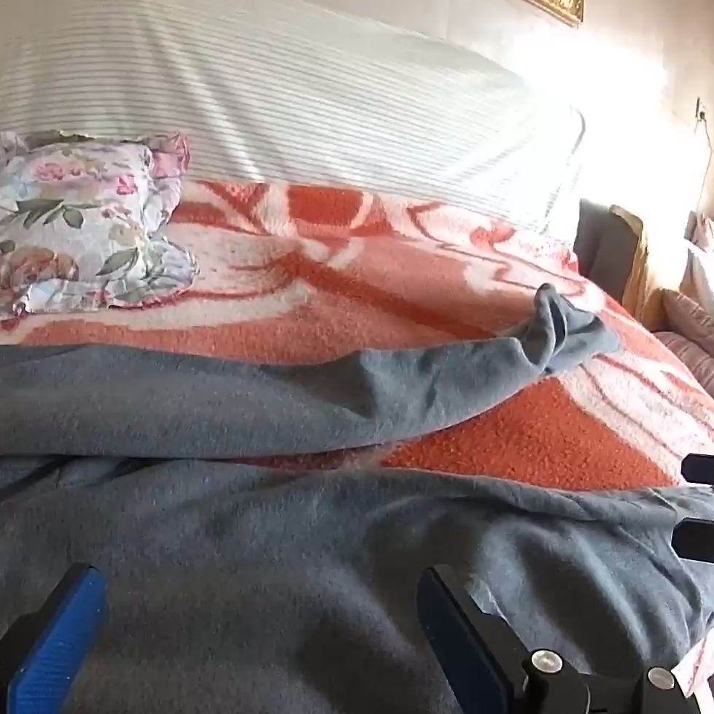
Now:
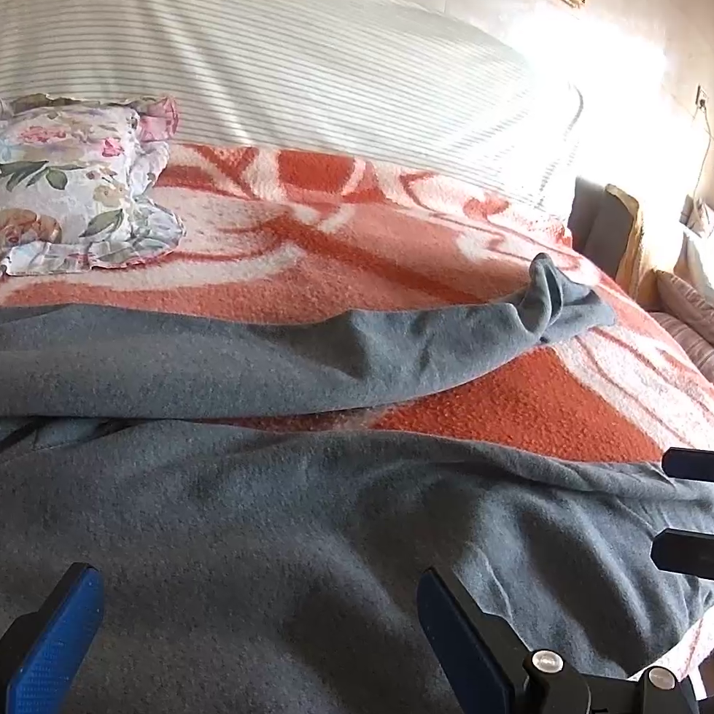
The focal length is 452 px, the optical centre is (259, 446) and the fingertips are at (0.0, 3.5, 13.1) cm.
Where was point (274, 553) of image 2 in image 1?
[286, 586]
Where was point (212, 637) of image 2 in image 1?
[227, 666]
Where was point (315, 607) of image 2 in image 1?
[324, 637]
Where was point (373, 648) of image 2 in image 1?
[379, 675]
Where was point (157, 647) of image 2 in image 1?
[175, 674]
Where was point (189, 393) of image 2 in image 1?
[205, 433]
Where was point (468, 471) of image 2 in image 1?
[471, 505]
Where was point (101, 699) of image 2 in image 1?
out of view
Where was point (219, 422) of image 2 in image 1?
[234, 461]
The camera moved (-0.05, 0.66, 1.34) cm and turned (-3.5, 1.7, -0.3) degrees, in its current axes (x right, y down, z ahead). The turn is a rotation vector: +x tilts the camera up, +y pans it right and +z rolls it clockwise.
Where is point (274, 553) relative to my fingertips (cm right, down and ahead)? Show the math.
In image 1: (286, 586)
Lens distortion: small
Corrected for the turn = (286, 586) rotated by (3.5, -1.7, 0.3) degrees = (272, 556)
Disparity in y = 556 - 553 = 3 px, too small to triangulate
Depth by eye: about 21.8 cm
Right of the camera = (x - centre x) * depth / focal length = (274 - 259) * 21.8 / 452 = 0.7 cm
Down from the camera = (y - centre y) * depth / focal length = (553 - 446) * 21.8 / 452 = 5.2 cm
From the fingertips = (right, down, depth) - fingertips = (0.7, 5.2, 21.8) - (0.0, 3.5, 13.1) = (0.7, 1.7, 8.7) cm
Would the fingertips close on that exact spot? no
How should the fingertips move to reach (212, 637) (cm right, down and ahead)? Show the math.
In image 1: (227, 666)
Lens distortion: too large to triangulate
Depth by eye: about 19.1 cm
Right of the camera: about -2.1 cm
Down from the camera: about 8.7 cm
From the fingertips = (right, down, depth) - fingertips = (-2.1, 8.7, 19.1) - (0.0, 3.5, 13.1) = (-2.1, 5.2, 6.0) cm
Would the fingertips close on that exact spot? no
